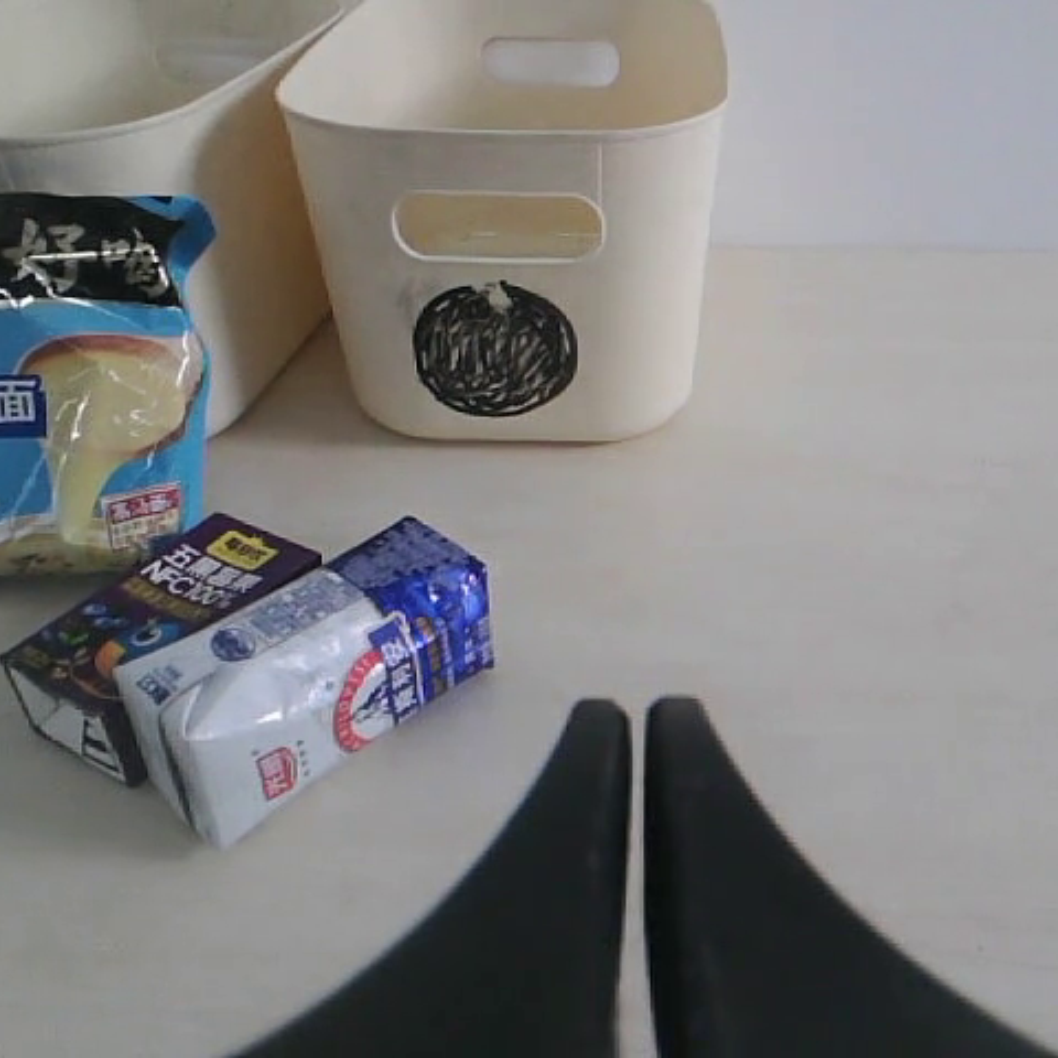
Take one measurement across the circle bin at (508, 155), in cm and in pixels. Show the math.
Physical size: about 15.5 cm
Edges: (314, 220), (708, 220)
Apparent size = 708 - 314 = 394 px
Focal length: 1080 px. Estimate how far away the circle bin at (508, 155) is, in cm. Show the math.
Depth = focal length * physical size / apparent size = 1080 * 15.5 / 394 = 42.5 cm
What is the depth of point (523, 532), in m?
0.433
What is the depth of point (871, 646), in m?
0.383
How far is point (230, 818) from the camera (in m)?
0.311
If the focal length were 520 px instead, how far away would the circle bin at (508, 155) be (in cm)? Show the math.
Depth = focal length * physical size / apparent size = 520 * 15.5 / 394 = 20.5 cm
